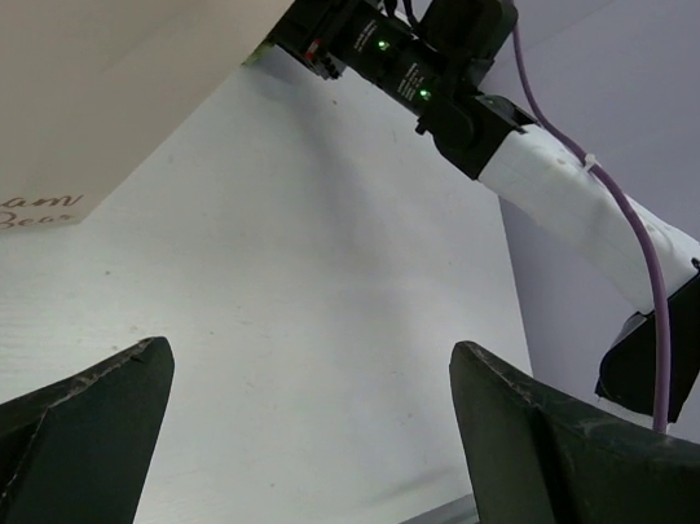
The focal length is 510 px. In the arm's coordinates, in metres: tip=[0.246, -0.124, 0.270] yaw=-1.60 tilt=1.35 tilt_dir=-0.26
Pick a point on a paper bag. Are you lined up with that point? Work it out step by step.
Paper bag: pixel (58, 80)
Where the gripper would land if lowered vertically: (38, 422)
Offset right in the picture ≈ -0.066 m (measured parallel to the ground, though from here the point appears right of the landing spot)
Offset up in the picture ≈ 0.108 m
Picture right, in the arm's axes = (cos(yaw), sin(yaw)) = (cos(-1.60), sin(-1.60)) = (-0.029, -1.000)
Picture up, in the arm's axes = (-sin(yaw), cos(yaw)) = (1.000, -0.029)
Move = offset right × picture right + offset up × picture up = -0.066 × (-0.029, -1.000) + 0.108 × (1.000, -0.029) = (0.110, 0.063) m
Target = tip + move = (0.246, -0.124) + (0.110, 0.063) = (0.356, -0.061) m
Distance to move = √(0.110² + 0.063²) = 0.127 m
Lined up (within 0.02 m)? 0.127 ≥ 0.02, so no
